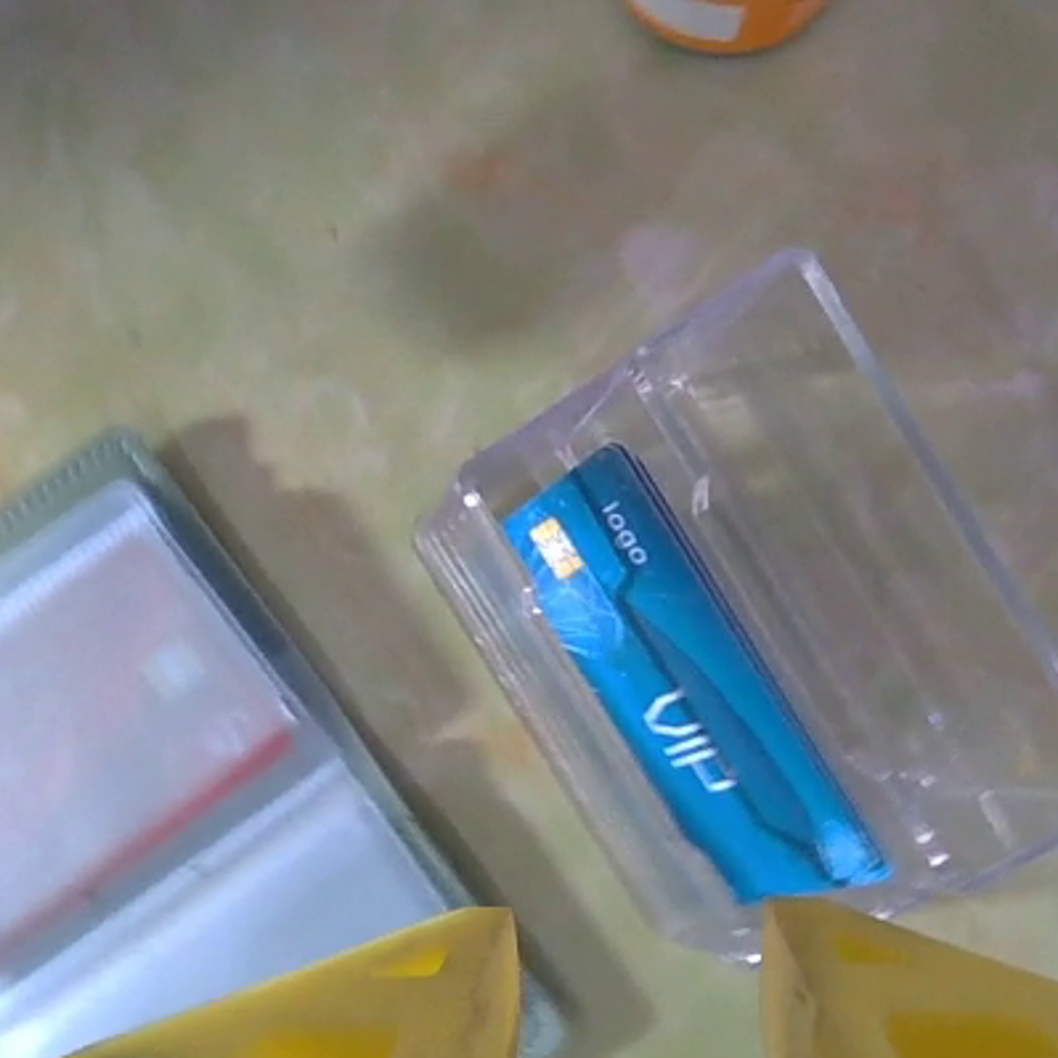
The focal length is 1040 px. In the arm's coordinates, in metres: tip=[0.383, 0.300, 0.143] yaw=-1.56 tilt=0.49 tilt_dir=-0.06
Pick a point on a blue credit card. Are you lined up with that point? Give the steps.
Blue credit card: pixel (645, 624)
Spot straight below the gripper: (612, 756)
Error right in the picture ≈ 0.005 m
Error up in the picture ≈ 0.028 m
Picture right, in the arm's axes = (cos(yaw), sin(yaw)) = (cos(-1.56), sin(-1.56)) = (0.011, -1.000)
Picture up, in the arm's axes = (-sin(yaw), cos(yaw)) = (1.000, 0.011)
Move = error right × picture right + error up × picture up = 0.005 × (0.011, -1.000) + 0.028 × (1.000, 0.011) = (0.028, -0.005) m
New position = tip + move = (0.383, 0.300) + (0.028, -0.005) = (0.411, 0.295) m
Length of the move = √(0.028² + (-0.005)²) = 0.028 m
Lined up (within 0.02 m)? 0.028 ≥ 0.02, so no
